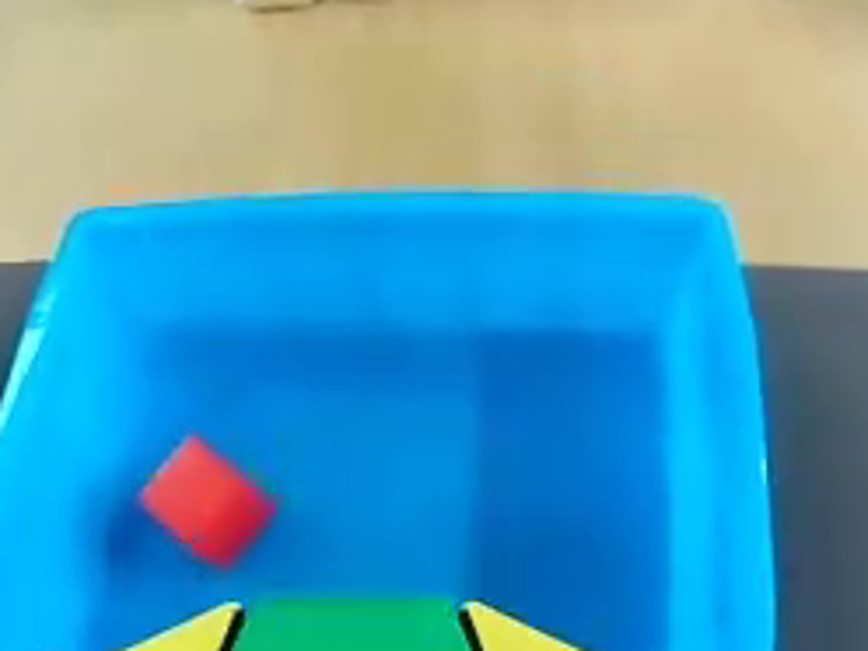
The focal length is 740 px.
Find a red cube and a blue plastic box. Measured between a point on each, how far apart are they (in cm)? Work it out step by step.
Red cube: at (201, 498), depth ≈ 23.3 cm
Blue plastic box: at (491, 393), depth ≈ 26.4 cm
Offset in the image plane ≈ 10.3 cm
Depth offset = 26.4 - 23.3 = 3.1 cm
Total distance = √(offset in the image plane² + depth offset²) = √(10.3² + 3.1²) = 10.8 cm
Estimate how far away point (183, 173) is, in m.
1.386
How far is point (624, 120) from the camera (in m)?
1.242
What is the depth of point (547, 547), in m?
0.235
